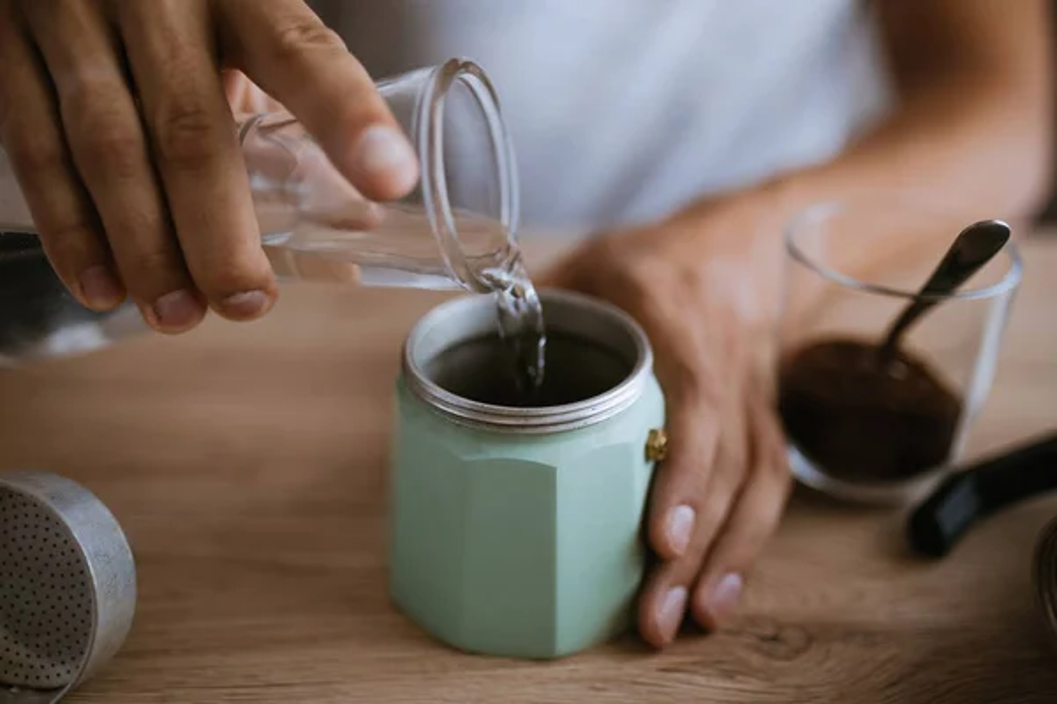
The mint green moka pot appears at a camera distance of 44.3 cm.
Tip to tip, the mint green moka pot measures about 10.2 cm.
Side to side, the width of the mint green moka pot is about 7.0 cm.
